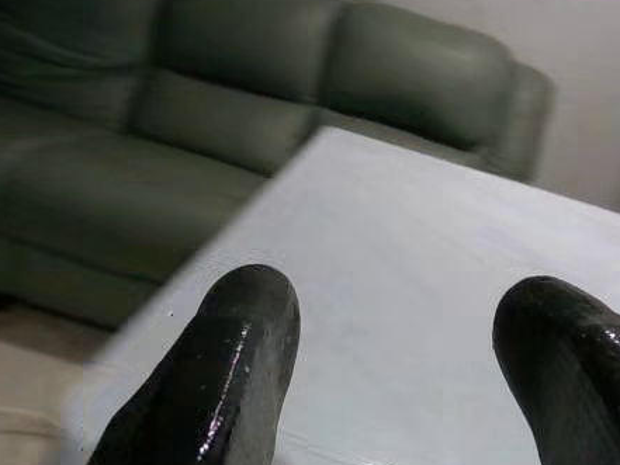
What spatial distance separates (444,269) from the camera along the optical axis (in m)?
0.49

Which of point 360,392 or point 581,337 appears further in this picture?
point 360,392

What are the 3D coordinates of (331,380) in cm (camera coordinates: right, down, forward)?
(1.2, 7.7, 29.9)

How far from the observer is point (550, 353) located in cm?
8.0

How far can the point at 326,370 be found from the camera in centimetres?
30.6

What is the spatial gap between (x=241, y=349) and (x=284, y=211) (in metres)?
0.46

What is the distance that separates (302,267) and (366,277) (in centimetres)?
5.0

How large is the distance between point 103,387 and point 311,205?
331 mm

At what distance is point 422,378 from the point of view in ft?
1.05

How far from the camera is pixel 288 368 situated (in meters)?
0.10

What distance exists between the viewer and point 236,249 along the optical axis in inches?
16.56

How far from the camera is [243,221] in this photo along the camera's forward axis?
47.8 centimetres

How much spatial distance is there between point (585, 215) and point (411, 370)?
2.051 ft

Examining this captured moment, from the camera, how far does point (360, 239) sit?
1.648 feet

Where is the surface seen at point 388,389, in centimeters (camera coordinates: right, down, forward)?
(4.3, 8.4, 30.2)

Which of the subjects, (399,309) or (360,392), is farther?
(399,309)

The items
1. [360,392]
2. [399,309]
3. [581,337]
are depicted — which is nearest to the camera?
[581,337]

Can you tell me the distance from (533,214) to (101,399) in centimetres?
66.5

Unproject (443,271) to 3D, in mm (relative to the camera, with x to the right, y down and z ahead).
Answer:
(116, 34, 483)

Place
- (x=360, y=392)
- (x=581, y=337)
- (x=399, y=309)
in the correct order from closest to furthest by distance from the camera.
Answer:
1. (x=581, y=337)
2. (x=360, y=392)
3. (x=399, y=309)

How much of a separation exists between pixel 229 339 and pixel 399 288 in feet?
1.19

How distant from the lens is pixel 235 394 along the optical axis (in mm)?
65
